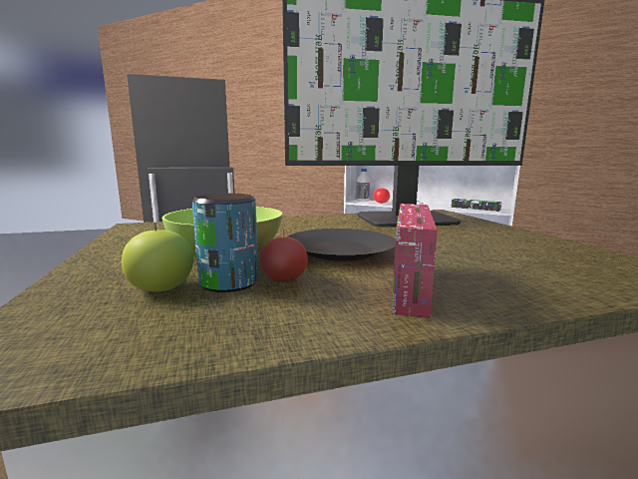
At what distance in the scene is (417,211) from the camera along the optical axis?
44.0 centimetres

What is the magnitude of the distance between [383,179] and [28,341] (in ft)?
5.582

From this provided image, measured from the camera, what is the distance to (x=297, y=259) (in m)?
0.431

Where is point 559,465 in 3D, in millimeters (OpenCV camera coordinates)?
(735, 689, 1074)

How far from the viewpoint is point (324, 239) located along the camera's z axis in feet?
2.133

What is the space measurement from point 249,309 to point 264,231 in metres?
0.162

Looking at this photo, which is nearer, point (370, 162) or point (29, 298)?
point (29, 298)

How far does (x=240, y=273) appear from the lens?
0.415 m

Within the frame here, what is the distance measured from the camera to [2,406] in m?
0.228

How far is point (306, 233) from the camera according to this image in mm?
652

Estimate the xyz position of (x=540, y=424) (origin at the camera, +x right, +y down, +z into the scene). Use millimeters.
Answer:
(779, 650, 1238)

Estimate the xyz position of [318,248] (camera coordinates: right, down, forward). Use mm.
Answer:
(-1, 16, 596)

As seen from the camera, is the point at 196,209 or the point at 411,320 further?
the point at 196,209

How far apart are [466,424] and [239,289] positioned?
1176 millimetres

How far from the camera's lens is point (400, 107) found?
32.31 inches

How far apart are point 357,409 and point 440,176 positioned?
1.122 meters

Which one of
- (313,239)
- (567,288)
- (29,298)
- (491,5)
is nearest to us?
(29,298)

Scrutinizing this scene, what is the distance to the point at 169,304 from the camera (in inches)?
15.05

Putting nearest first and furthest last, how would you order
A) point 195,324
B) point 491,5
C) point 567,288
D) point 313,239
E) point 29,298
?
point 195,324
point 29,298
point 567,288
point 313,239
point 491,5

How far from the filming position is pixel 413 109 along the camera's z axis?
2.712 feet

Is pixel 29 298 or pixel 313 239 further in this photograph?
pixel 313 239

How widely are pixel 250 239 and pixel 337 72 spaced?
0.532 meters

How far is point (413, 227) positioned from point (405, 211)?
10.1cm
